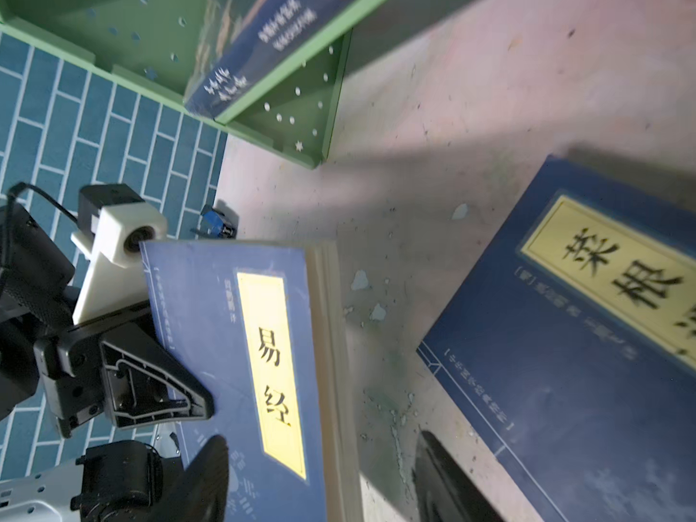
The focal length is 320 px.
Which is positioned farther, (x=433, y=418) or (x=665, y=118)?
(x=433, y=418)

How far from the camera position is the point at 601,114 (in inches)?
7.05

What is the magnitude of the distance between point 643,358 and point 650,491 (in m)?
0.044

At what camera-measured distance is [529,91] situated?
20.9 centimetres

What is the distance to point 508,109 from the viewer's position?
0.710ft

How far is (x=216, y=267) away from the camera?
0.139 meters

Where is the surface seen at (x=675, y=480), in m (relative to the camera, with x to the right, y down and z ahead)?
(0.113, 0.071, 0.125)

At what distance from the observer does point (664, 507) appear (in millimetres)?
126

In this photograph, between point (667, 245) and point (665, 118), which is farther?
point (665, 118)

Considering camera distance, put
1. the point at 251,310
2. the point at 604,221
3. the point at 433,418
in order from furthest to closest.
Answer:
the point at 433,418 → the point at 604,221 → the point at 251,310

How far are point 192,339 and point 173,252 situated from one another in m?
0.044

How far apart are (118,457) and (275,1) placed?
1.498 feet

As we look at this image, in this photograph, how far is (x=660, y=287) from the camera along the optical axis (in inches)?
5.33

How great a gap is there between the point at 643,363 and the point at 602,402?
0.020 m

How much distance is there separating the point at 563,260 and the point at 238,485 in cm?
19.2

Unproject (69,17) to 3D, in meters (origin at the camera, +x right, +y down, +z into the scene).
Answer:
(-0.203, -0.166, 0.219)

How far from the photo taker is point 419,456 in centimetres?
8.0

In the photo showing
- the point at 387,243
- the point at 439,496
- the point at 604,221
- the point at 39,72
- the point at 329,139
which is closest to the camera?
the point at 439,496

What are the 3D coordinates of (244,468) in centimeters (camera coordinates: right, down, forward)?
(-5.3, 10.0, 16.1)

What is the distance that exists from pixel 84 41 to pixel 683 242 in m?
0.363

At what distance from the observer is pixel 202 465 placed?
0.078m

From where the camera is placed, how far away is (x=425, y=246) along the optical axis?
243mm

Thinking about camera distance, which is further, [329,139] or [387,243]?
[329,139]
